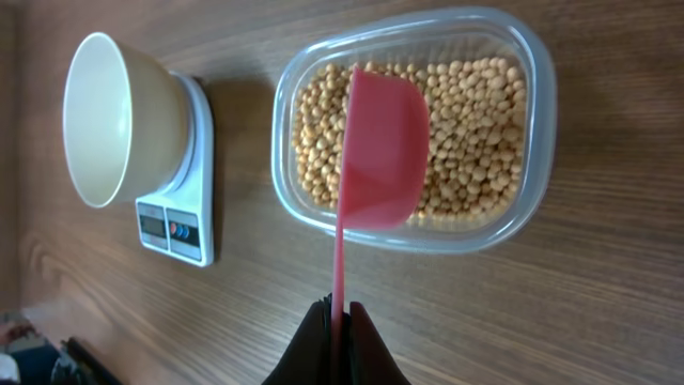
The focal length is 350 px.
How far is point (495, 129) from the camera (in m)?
0.19
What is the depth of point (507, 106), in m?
0.18
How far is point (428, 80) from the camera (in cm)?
20.9
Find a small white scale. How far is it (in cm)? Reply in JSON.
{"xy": [174, 210], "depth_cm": 40.3}
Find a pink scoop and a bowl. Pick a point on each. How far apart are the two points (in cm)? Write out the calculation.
Pink scoop: pixel (388, 117), depth ~ 13.3 cm
Bowl: pixel (110, 117), depth ~ 40.6 cm
Gap in the image plane ~ 29.4 cm
Depth gap = 40.6 - 13.3 = 27.3 cm
Total distance = sqrt(gap in the image plane**2 + depth gap**2) = sqrt(29.4**2 + 27.3**2) = 40.1 cm
